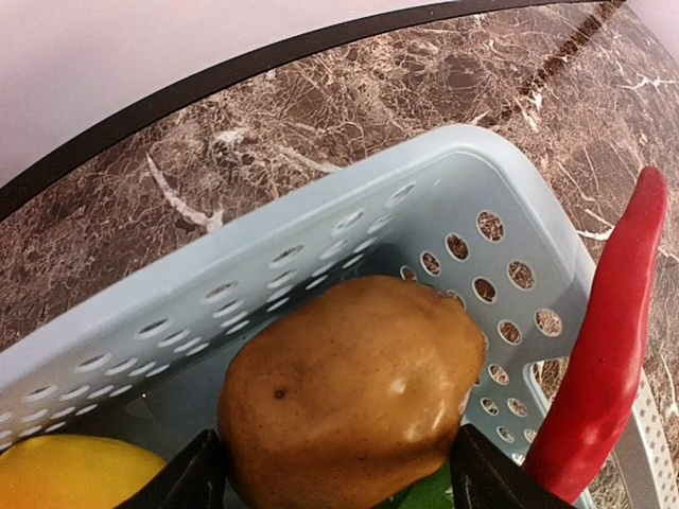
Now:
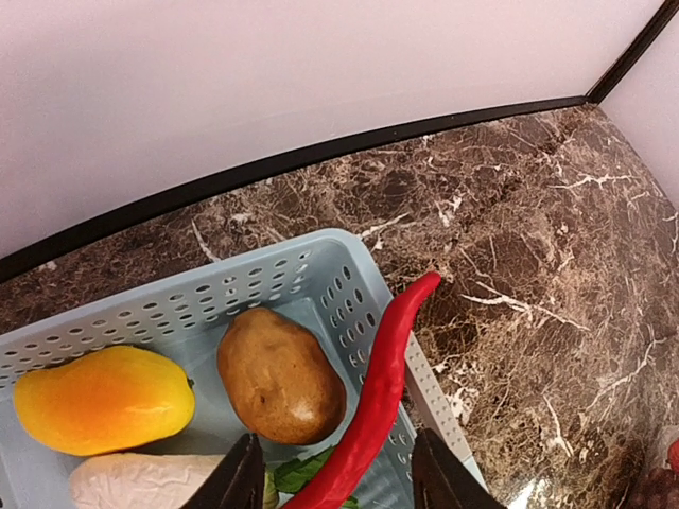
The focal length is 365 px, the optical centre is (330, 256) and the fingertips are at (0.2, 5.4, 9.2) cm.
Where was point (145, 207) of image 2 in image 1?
[77, 148]
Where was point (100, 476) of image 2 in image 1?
out of view
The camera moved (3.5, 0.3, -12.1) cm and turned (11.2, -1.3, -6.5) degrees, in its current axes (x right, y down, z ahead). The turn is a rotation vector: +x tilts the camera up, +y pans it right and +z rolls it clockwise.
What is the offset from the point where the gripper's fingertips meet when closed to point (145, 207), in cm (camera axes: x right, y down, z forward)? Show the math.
Same point in image 1: (77, 148)
Lens distortion: too large to triangulate
Depth ≈ 28.2 cm
Right of the camera ≈ -15.7 cm
Down from the camera ≈ -4.2 cm
From the fingertips = (right, down, depth) - fingertips = (-15.7, -4.2, 28.2) - (0.2, 5.4, 9.2) = (-15.9, -9.6, 19.0) cm
Is that point where the fingertips would close? no
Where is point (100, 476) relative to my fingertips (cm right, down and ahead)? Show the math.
Same point in image 1: out of view, so can't triangulate
Depth ≈ 14.5 cm
Right of the camera ≈ -12.5 cm
Down from the camera ≈ 12.0 cm
From the fingertips = (right, down, depth) - fingertips = (-12.5, 12.0, 14.5) - (0.2, 5.4, 9.2) = (-12.7, 6.6, 5.3) cm
Is that point where the fingertips would close? no
